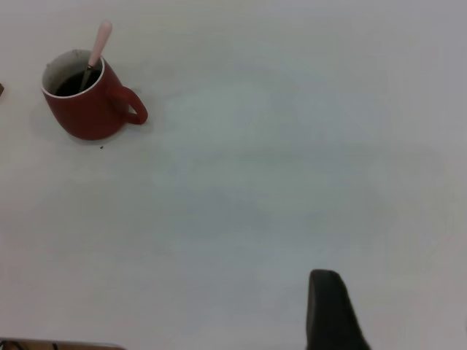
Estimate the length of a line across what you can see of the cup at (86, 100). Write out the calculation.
Physical span ≈ 9.6 cm
Endpoints: (60, 124), (115, 75)
Span in pixels = √((115 − 60)² + (124 − 75)²) = 74 px
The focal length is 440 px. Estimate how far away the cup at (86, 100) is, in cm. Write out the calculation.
Depth = focal length × physical span / span in pixels = 440 × 9.6 / 74 = 57.1 cm
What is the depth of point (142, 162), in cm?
56.6
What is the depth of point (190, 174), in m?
0.553
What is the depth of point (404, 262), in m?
0.479
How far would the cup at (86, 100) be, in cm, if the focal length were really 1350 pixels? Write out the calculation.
Depth = focal length × physical span / span in pixels = 1350 × 9.6 / 74 = 175.1 cm
